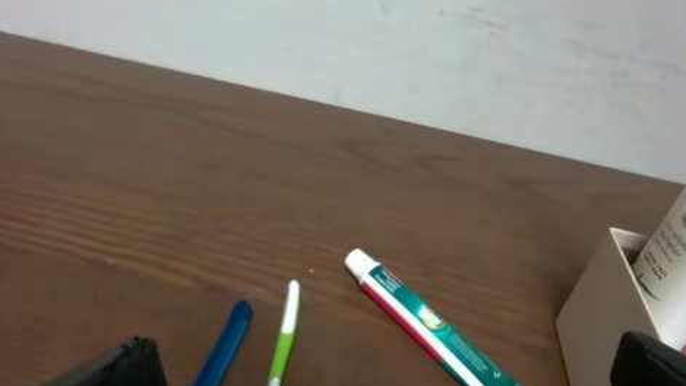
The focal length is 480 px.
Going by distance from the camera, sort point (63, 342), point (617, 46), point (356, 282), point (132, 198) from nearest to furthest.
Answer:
point (63, 342) < point (356, 282) < point (132, 198) < point (617, 46)

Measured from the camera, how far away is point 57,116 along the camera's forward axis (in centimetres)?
47.7

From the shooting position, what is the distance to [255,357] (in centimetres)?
28.5

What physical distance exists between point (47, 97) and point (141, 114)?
9.5 cm

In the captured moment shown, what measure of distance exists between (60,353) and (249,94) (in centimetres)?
39.2

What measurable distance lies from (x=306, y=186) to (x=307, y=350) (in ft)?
0.608

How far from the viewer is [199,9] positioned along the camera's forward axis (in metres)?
0.575

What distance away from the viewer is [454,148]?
57.0 centimetres

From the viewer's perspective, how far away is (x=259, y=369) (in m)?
0.278

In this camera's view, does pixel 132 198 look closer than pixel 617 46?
Yes

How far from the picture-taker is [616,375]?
0.250 feet

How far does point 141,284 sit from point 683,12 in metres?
0.595

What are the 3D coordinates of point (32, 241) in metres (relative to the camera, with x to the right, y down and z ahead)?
(-0.209, 0.033, 0.334)

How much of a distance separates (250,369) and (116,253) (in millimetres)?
134

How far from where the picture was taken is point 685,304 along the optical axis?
0.820 ft

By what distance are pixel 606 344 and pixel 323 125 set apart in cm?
38.4

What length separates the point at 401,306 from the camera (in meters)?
0.314

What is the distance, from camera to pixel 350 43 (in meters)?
0.569

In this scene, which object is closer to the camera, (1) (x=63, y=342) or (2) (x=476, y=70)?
(1) (x=63, y=342)

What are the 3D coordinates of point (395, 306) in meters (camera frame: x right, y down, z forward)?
(0.036, 0.076, 0.315)

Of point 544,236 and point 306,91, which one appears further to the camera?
point 306,91

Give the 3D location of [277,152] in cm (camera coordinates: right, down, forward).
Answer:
(-6.6, -4.1, 48.9)

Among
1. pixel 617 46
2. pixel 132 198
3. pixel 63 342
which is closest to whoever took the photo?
pixel 63 342
